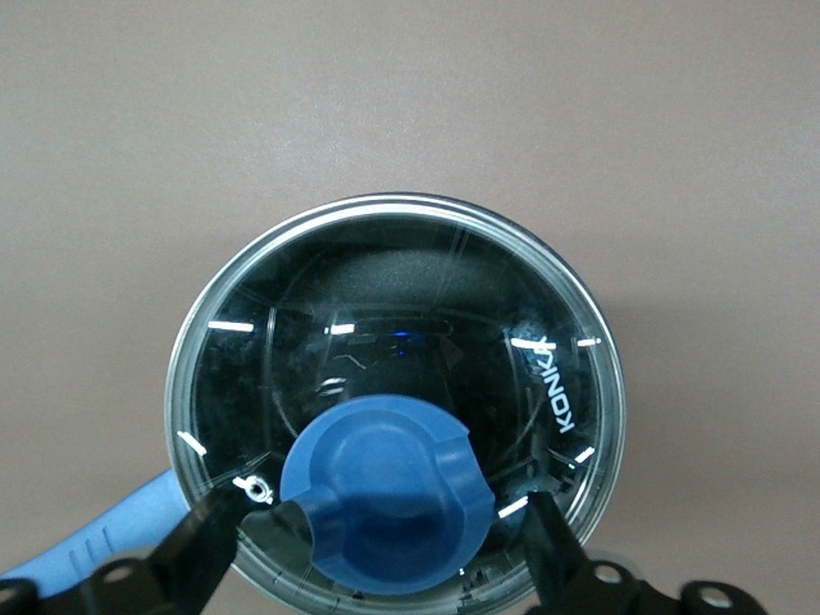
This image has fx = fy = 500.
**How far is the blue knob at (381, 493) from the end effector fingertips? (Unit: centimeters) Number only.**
2.4

